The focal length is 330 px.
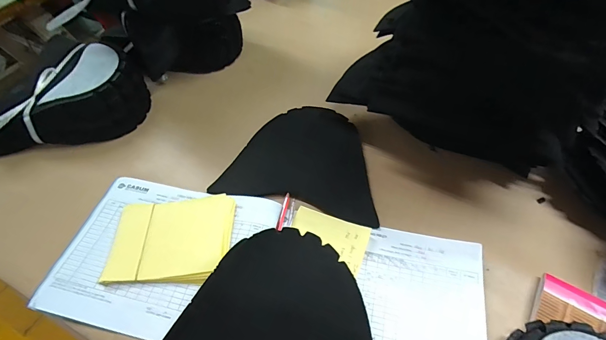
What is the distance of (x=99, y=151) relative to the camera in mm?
593

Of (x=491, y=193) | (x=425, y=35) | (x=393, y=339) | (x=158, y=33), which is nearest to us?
(x=393, y=339)

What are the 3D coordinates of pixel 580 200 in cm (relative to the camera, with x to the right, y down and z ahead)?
(39.3, 4.3, 47.1)

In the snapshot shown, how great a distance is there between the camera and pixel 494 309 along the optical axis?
0.412 metres

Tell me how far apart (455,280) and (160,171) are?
0.523 metres

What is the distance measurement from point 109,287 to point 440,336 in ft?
1.365

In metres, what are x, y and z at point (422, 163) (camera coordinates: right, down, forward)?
(0.196, -0.011, 0.548)

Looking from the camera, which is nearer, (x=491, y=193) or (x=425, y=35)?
(x=425, y=35)

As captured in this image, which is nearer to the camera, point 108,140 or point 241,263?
point 241,263

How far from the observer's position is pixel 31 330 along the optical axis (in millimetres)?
982

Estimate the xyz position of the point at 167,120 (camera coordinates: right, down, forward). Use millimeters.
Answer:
(-243, -90, 598)

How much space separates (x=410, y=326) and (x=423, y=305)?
0.032 m

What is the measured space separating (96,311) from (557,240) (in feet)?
2.010

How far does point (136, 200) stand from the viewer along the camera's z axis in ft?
1.641

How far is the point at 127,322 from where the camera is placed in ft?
1.329

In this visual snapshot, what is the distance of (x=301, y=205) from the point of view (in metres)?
0.492

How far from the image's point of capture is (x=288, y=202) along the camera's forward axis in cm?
49.6

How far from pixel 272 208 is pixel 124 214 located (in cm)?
21.4

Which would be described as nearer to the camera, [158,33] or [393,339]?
[393,339]

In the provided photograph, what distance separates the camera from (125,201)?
19.63 inches

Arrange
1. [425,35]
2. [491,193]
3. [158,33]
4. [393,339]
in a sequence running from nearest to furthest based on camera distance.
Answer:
[393,339] → [425,35] → [491,193] → [158,33]

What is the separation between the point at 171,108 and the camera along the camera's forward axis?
606 millimetres

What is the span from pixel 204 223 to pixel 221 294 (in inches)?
4.01
